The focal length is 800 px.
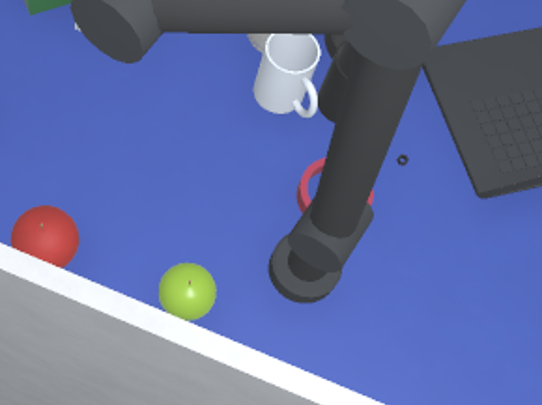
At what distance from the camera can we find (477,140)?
1.109m

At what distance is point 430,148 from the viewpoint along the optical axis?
110.7 cm

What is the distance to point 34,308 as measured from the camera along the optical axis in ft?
2.311

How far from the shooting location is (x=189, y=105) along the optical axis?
1.070m

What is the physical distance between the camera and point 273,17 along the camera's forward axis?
0.553 metres
